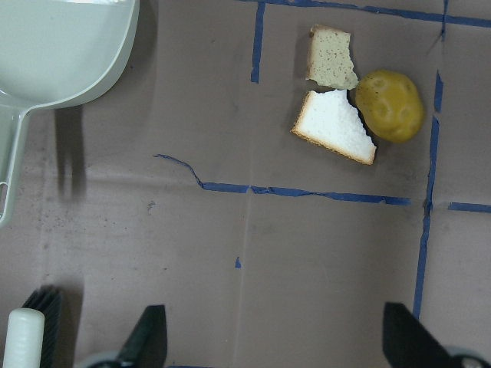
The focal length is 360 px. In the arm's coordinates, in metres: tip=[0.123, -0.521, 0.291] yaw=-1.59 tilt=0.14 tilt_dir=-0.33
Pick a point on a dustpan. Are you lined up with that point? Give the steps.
Dustpan: at (65, 49)
Spot straight below the gripper: (247, 234)
Error right in the picture: about -0.220 m
Error up in the picture: about 0.234 m
Picture right, in the arm's axes = (cos(yaw), sin(yaw)) = (cos(-1.59), sin(-1.59)) = (-0.019, -1.000)
Picture up, in the arm's axes = (-sin(yaw), cos(yaw)) = (1.000, -0.019)
Move = error right * picture right + error up * picture up = -0.220 * (-0.019, -1.000) + 0.234 * (1.000, -0.019) = (0.238, 0.216) m
New position = tip + move = (0.123, -0.521) + (0.238, 0.216) = (0.361, -0.305) m
Length of the move = sqrt(0.238^2 + 0.216^2) = 0.321 m
Lined up (within 0.02 m)? 0.321 >= 0.02, so no
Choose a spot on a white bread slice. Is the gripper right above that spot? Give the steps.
White bread slice: at (327, 123)
Spot straight below the gripper: (247, 234)
Error right in the picture: about 0.100 m
Error up in the picture: about 0.137 m
Picture right, in the arm's axes = (cos(yaw), sin(yaw)) = (cos(-1.59), sin(-1.59)) = (-0.019, -1.000)
Picture up, in the arm's axes = (-sin(yaw), cos(yaw)) = (1.000, -0.019)
Move = error right * picture right + error up * picture up = 0.100 * (-0.019, -1.000) + 0.137 * (1.000, -0.019) = (0.135, -0.103) m
New position = tip + move = (0.123, -0.521) + (0.135, -0.103) = (0.258, -0.624) m
Length of the move = sqrt(0.135^2 + (-0.103)^2) = 0.170 m
Lined up (within 0.02 m)? 0.170 >= 0.02, so no
